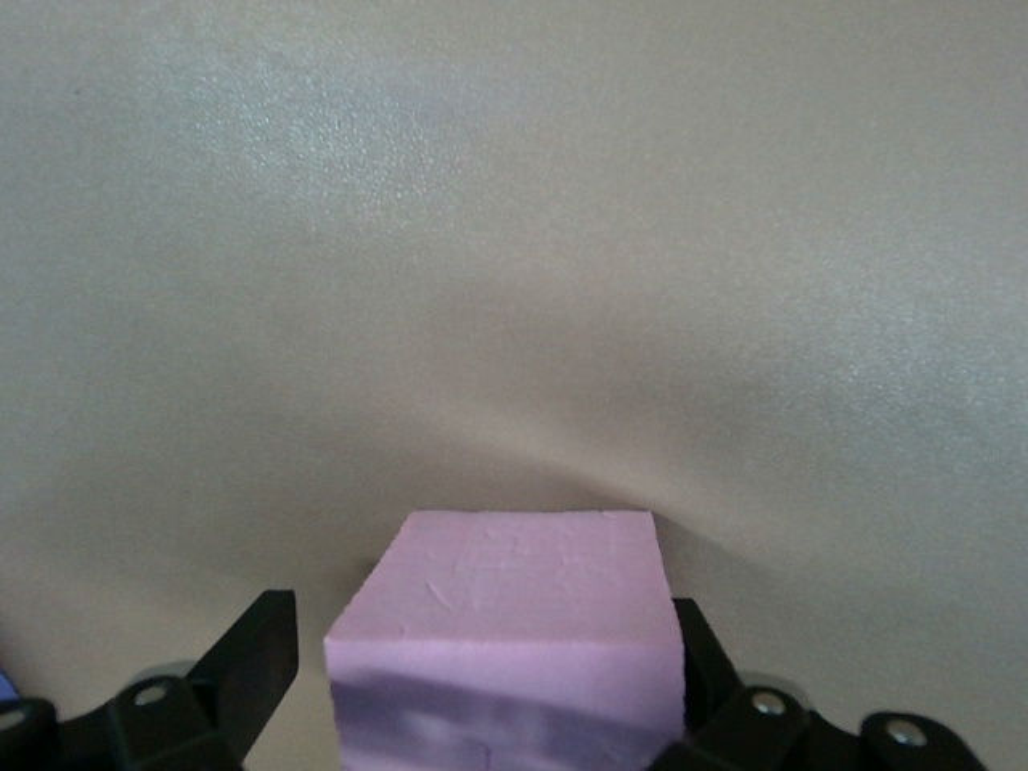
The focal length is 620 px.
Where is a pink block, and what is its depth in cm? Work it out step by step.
Location: (508, 641)
Opposite edges: (325, 640), (680, 640)
Size in the image = 680 - 325 = 355 px
Actual size ≈ 6.1 cm
Depth = focal length * actual size / size in the image = 620 * 6.1 / 355 = 10.7 cm
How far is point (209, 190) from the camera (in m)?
0.156
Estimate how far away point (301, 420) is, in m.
0.166
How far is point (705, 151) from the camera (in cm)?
14.3
